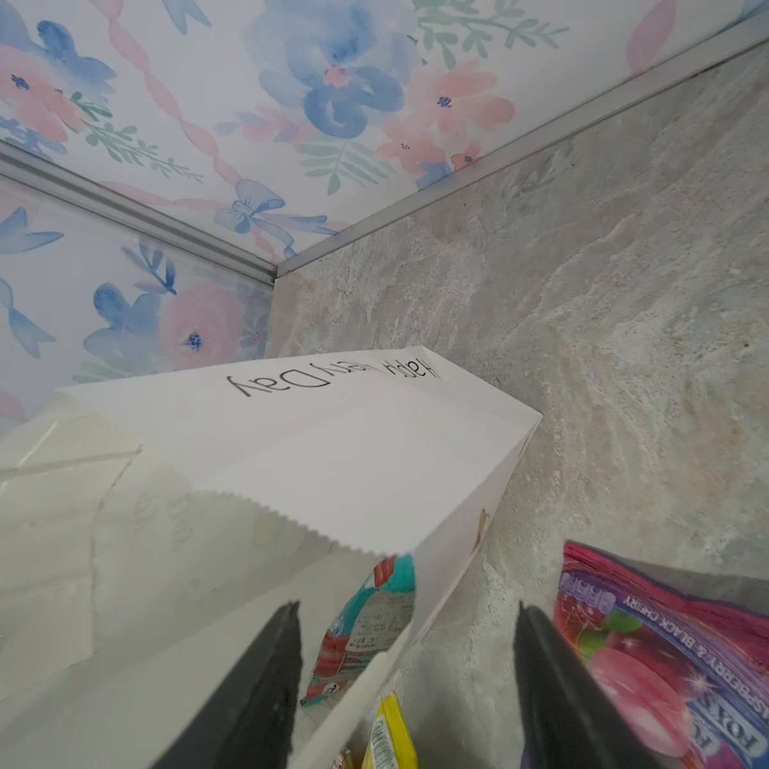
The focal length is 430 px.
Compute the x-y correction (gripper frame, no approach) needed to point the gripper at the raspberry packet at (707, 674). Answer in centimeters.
Shift 14.1 cm right and 12.2 cm down.

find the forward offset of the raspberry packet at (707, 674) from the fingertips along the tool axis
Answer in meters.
Roughly 0.066 m ahead of the tips.

